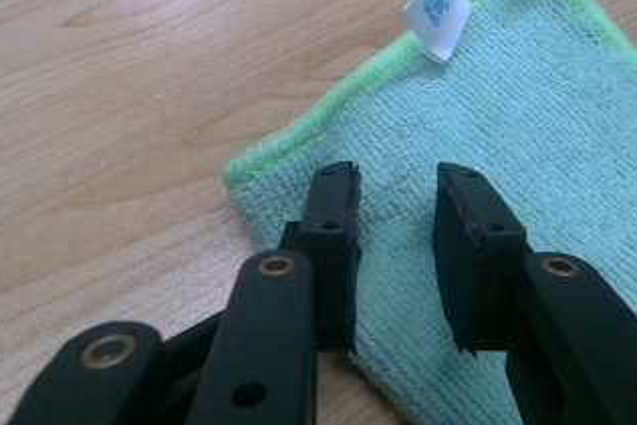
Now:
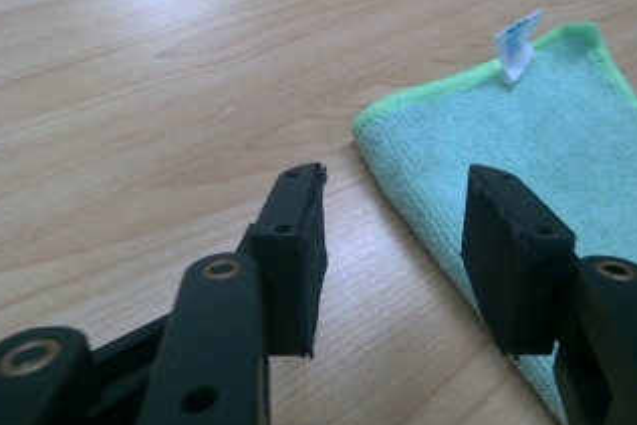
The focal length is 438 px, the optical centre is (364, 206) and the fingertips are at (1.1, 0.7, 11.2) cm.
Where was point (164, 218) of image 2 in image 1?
[66, 254]
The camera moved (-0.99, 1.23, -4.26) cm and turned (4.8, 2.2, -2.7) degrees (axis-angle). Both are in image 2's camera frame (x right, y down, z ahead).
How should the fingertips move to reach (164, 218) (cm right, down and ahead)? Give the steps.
Same point in image 1: (66, 254)
Lens distortion: small
Without the rotation = (66, 254) rotated by (-4.8, -2.2, 2.7) degrees = (34, 278)
Disparity in x = 34 - 164 = -130 px
Pixels from centre = 34 - 364 = -330 px
Depth = (focal length · move right - pixels from centre · move ahead) / disparity = (438 · (-0.99) - (-330) · (-4.26)) / (-130) = (-433.62 - 1405.8) / (-130) = -1839.42 / (-130) = 14.1 cm
Right of the camera = (x - centre x) · depth / focal length = (164 - 364) · 14.1 / 438 = -6.4 cm
Down from the camera = (y - centre y) · depth / focal length = (218 - 206) · 14.1 / 438 = 0.4 cm
From the fingertips = (right, down, depth) - fingertips = (-6.4, 0.4, 14.1) - (1.1, 0.7, 11.2) = (-7.5, -0.3, 2.9) cm
Would closing now pinch that exact spot? no
